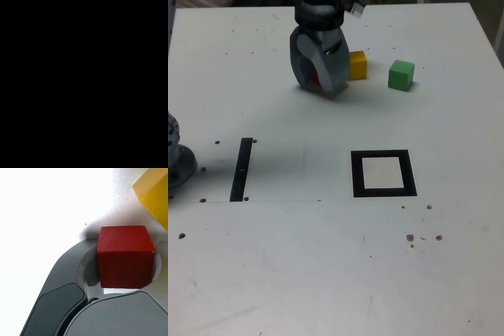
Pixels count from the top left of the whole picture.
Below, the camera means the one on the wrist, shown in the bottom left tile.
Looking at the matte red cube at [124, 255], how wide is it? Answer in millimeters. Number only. 40
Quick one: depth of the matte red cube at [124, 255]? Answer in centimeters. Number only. 9.6
